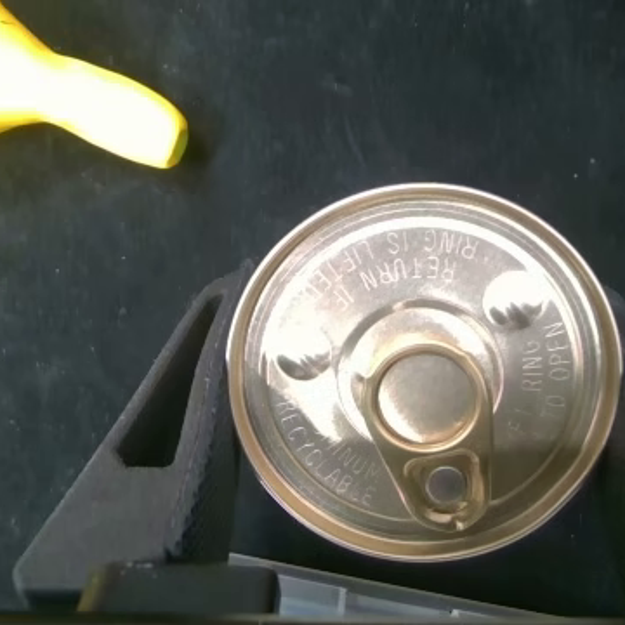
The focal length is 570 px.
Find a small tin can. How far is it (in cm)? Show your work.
Position in the image: (426, 344)
Endpoints: (230, 372), (620, 372)
Size in pixels = 620 - 230 = 390 px
Actual size ≈ 6.9 cm
Depth = focal length × actual size / size in pixels = 570 × 6.9 / 390 = 10.1 cm
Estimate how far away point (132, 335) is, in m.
0.129
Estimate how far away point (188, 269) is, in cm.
12.5
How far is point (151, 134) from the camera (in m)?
0.106
